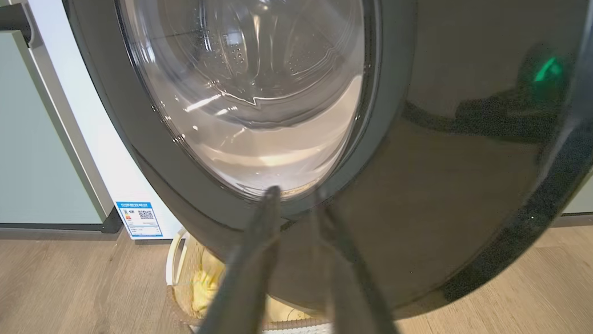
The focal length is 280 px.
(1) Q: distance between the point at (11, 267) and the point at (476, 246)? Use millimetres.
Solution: 887
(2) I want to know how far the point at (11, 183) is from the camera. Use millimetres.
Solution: 504
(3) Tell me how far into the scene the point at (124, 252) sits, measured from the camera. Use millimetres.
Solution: 647
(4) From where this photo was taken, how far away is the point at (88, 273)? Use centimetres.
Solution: 60.6
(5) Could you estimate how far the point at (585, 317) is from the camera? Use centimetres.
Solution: 56.0
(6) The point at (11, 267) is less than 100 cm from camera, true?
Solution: yep
